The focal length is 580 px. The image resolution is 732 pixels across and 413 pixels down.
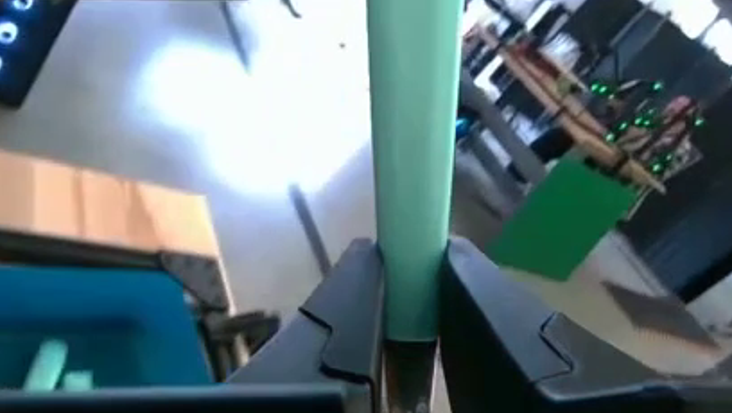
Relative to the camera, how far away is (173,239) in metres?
0.590

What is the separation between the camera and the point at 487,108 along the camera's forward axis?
134.47 inches

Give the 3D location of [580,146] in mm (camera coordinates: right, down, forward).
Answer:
(1102, -312, 2981)

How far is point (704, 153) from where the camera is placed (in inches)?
165.54

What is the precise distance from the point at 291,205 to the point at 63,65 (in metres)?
1.031

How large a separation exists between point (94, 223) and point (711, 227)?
469.9 cm

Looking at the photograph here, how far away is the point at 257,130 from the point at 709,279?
3725 millimetres

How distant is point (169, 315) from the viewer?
46.2cm

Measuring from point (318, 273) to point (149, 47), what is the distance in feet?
4.579

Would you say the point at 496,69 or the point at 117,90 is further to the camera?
the point at 496,69

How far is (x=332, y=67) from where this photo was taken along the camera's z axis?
154.80 inches

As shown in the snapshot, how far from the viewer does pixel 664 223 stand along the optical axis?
4442mm

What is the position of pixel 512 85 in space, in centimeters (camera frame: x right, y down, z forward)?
(91.0, -75.6, 359.6)

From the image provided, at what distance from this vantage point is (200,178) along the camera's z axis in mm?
2185

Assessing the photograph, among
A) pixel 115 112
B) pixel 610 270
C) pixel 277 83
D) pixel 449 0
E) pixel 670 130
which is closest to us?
pixel 449 0

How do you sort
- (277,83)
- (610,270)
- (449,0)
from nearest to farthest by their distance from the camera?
(449,0)
(277,83)
(610,270)

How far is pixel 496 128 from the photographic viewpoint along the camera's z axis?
3344 mm

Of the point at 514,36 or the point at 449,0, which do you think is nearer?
the point at 449,0

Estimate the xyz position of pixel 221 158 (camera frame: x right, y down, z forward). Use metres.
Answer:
(-0.584, -0.195, 2.366)

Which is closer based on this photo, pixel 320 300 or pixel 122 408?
pixel 122 408

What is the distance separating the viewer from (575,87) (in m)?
3.335

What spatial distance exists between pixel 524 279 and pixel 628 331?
85.3 cm

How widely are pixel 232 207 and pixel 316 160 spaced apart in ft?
2.420
